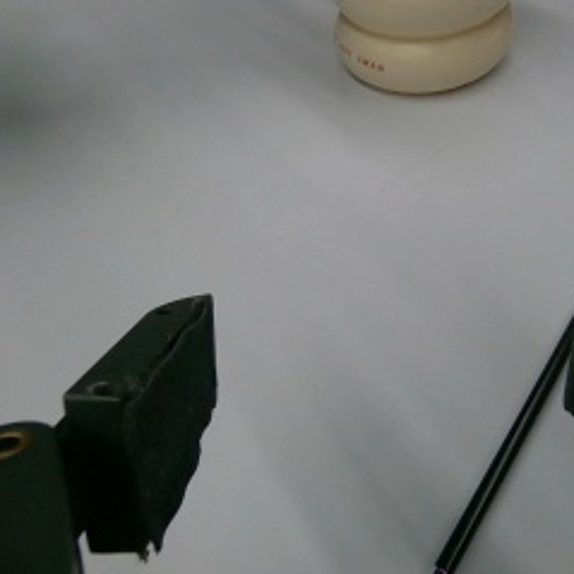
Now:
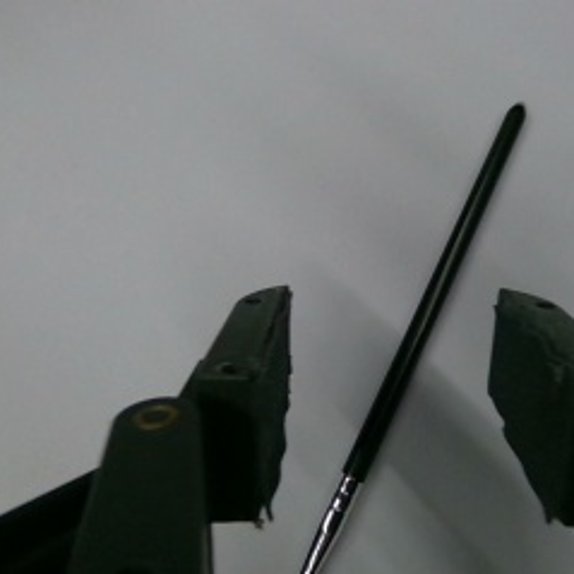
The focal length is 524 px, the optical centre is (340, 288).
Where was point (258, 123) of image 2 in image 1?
[387, 282]
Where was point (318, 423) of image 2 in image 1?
[411, 520]
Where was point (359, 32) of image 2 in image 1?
[469, 228]
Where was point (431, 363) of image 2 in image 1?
[507, 487]
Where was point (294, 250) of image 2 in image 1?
[405, 380]
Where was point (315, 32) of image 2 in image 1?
[436, 223]
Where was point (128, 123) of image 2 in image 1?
[289, 267]
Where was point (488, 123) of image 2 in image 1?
[565, 308]
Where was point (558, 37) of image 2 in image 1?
out of view
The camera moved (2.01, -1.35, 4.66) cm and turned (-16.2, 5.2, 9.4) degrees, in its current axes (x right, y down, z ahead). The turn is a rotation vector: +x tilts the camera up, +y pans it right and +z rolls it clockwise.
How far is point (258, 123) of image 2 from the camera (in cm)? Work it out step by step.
In image 1: (387, 282)
Lens distortion: small
With the camera's turn undone = (387, 282) rotated by (16.2, -5.2, -9.4) degrees = (326, 126)
Disparity in x = 326 − 258 = 68 px
Pixels from centre = 326 − 340 = -14 px
Depth = (focal length × move right − pixels from centre × move ahead) / disparity = (524 × 2.01 − (-14) × 4.66) / 68 = (1053.24 − (-65.24)) / 68 = 1118.48 / 68 = 16.4 cm
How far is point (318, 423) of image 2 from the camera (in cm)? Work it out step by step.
In image 1: (411, 520)
Lens distortion: small
With the camera's turn undone = (411, 520) rotated by (16.2, -5.2, -9.4) degrees = (382, 348)
Disparity in y = 348 − 423 = -75 px
Pixels from centre = 348 − 288 = 60 px
Depth = (focal length × move down − pixels from centre × move ahead) / disparity = (524 × (-1.35) − 60 × 4.66) / (-75) = (-707.4 − 279.6) / (-75) = -987 / (-75) = 13.2 cm
